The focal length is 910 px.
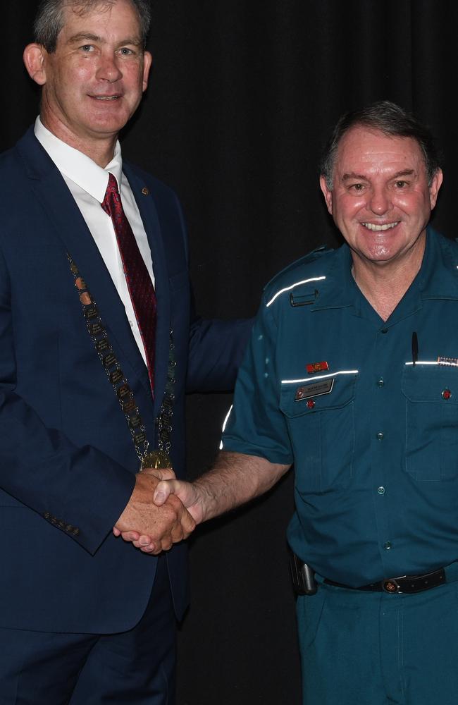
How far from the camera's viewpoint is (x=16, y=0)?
10.0 ft

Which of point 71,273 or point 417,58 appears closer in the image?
point 71,273

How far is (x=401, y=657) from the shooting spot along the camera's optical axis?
2.12m

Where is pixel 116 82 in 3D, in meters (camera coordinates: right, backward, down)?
(-0.31, -2.46, -0.74)

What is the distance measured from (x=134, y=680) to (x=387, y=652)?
2.55 ft

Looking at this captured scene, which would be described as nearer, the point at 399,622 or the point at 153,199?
the point at 399,622

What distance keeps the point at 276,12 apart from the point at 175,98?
437 millimetres

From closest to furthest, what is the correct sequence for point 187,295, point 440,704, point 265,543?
point 440,704, point 187,295, point 265,543

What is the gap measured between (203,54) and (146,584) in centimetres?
174

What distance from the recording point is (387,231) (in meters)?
2.27

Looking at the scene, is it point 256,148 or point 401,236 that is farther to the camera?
point 256,148

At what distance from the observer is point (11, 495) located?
2311mm

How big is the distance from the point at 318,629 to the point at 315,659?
0.08 metres

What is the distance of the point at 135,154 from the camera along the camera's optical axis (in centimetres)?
307

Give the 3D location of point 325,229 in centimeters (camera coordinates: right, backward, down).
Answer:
(33, -310, -42)

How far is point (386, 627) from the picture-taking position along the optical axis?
2.14m

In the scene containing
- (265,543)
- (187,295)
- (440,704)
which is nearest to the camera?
(440,704)

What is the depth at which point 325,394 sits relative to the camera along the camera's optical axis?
90.2 inches

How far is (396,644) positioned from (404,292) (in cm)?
88

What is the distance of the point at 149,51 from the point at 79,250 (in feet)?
3.23

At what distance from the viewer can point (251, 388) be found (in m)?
2.49

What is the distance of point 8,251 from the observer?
7.45ft

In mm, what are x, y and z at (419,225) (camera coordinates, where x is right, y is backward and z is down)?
(485, -2305, -324)
